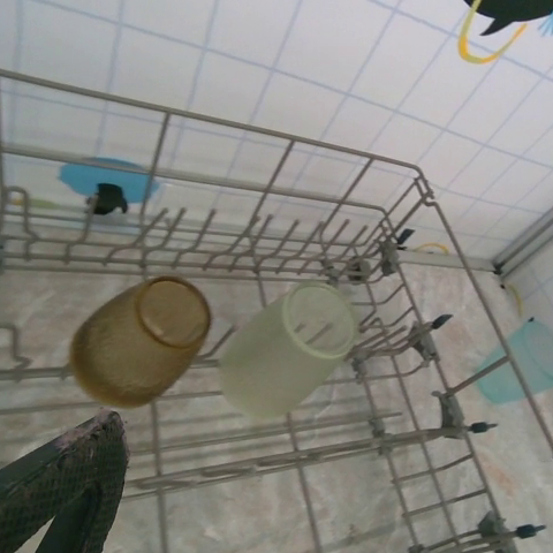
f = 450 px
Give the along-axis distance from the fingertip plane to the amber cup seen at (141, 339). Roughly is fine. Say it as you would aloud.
One hundred forty-three millimetres.
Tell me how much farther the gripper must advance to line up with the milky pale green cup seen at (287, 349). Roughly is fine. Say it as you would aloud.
One hundred seventy-three millimetres.
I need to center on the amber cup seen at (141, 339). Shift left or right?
Left.
